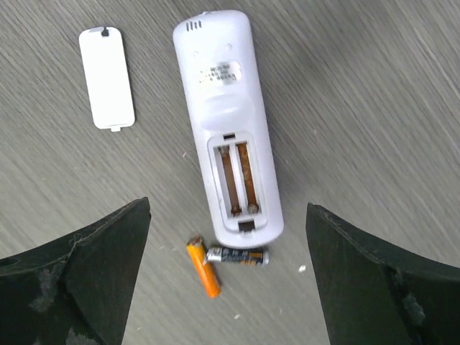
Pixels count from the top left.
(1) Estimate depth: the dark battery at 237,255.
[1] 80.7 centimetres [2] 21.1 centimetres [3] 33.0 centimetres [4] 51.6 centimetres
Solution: 2
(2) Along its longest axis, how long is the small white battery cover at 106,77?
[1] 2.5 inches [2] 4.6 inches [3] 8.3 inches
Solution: 1
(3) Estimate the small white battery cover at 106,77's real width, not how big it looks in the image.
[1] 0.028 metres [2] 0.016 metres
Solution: 1
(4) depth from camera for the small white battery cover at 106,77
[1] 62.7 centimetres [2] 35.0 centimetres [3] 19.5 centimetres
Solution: 3
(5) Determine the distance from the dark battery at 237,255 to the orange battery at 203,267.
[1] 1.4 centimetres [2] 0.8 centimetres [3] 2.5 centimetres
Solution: 3
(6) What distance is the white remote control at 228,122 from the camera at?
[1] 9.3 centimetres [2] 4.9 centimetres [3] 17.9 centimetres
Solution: 3
